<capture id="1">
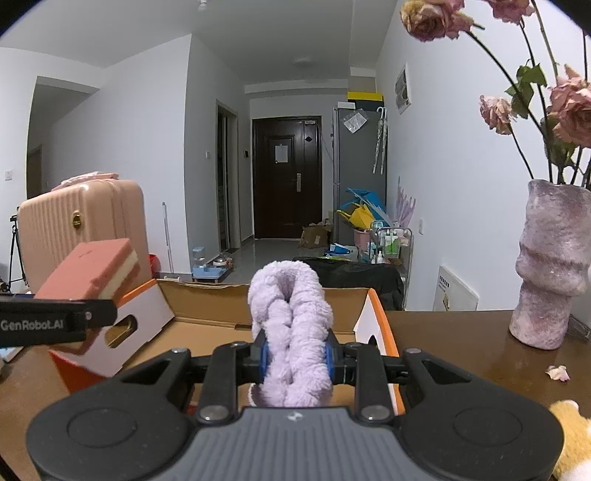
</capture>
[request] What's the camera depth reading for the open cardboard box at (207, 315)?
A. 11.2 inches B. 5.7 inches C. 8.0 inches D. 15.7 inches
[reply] D. 15.7 inches
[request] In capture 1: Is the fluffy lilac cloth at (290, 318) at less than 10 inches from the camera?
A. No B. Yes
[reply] B. Yes
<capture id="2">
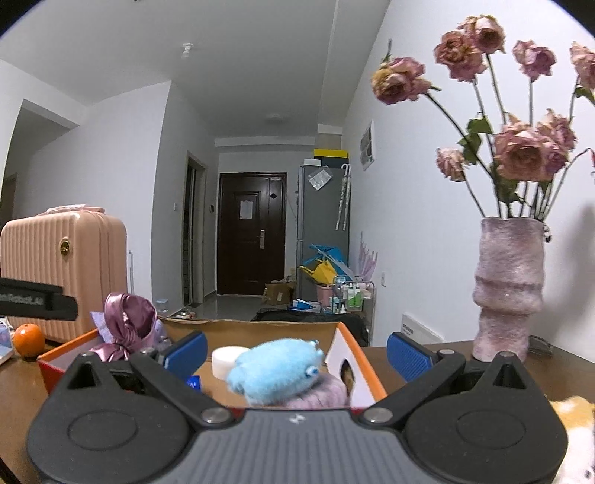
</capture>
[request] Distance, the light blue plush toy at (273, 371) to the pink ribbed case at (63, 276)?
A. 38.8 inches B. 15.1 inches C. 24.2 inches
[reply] B. 15.1 inches
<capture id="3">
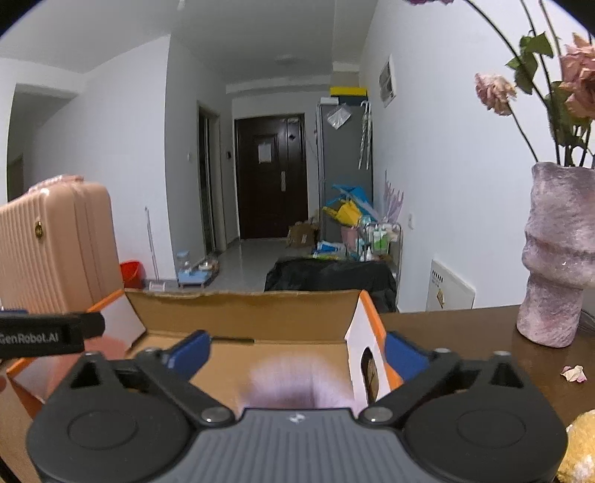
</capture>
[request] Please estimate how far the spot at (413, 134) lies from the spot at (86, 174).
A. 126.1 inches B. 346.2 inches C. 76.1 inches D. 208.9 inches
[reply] A. 126.1 inches
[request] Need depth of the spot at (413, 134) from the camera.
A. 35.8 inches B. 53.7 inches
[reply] B. 53.7 inches
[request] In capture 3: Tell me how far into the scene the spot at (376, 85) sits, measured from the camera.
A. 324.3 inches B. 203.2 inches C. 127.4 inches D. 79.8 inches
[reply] D. 79.8 inches
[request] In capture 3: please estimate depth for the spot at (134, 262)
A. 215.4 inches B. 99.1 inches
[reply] B. 99.1 inches
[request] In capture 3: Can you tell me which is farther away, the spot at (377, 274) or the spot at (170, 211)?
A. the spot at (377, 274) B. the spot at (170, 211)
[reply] B. the spot at (170, 211)
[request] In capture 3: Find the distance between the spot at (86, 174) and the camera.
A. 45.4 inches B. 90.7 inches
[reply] B. 90.7 inches
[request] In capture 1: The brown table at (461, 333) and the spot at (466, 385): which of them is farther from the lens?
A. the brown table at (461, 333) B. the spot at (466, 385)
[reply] A. the brown table at (461, 333)
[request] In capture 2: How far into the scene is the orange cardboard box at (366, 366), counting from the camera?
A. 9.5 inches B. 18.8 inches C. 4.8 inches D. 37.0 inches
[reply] A. 9.5 inches
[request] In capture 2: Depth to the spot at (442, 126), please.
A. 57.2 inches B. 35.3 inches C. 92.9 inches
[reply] B. 35.3 inches
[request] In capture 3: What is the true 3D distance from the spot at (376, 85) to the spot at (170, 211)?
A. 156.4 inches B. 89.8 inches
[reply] B. 89.8 inches
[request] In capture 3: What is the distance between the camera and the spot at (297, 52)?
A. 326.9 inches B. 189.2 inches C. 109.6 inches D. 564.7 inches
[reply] C. 109.6 inches
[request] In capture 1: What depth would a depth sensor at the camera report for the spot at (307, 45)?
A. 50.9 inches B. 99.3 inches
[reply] B. 99.3 inches
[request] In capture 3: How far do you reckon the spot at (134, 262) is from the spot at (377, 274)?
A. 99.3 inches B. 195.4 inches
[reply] A. 99.3 inches
